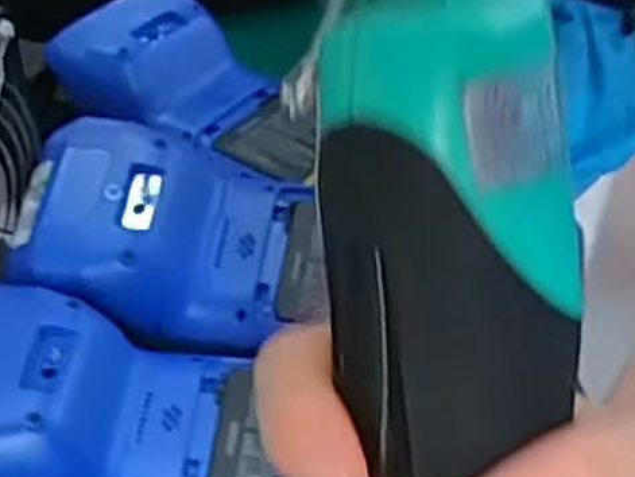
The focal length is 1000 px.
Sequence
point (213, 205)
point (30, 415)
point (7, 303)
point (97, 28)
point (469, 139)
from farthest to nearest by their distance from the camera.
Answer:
point (97, 28) → point (213, 205) → point (7, 303) → point (30, 415) → point (469, 139)

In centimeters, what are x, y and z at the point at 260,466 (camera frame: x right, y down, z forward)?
(-1.9, 7.8, 33.7)

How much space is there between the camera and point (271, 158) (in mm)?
466

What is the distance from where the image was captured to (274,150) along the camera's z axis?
0.471 metres

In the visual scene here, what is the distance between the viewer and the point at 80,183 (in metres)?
0.383

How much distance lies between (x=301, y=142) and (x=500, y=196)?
1.048 ft

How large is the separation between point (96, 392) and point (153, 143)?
0.110 metres

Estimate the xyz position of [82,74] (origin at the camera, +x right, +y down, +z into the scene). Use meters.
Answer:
(-0.113, -0.078, 0.477)

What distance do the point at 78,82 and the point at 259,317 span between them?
0.167m

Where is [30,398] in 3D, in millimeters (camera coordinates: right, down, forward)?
(-94, 52, 317)

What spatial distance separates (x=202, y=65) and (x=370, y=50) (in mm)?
354

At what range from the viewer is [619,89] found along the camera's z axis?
3.121 feet

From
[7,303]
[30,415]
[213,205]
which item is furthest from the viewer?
[213,205]

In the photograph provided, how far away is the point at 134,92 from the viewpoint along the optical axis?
478 millimetres

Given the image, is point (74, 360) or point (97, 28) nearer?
point (74, 360)

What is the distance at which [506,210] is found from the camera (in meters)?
0.160

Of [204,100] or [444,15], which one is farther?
[204,100]

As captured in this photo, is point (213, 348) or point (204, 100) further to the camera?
point (204, 100)

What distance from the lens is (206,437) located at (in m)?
0.345

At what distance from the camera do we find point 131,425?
13.38 inches

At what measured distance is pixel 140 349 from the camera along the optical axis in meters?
0.370

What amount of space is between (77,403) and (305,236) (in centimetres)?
12.5

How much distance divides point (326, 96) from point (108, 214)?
234 millimetres
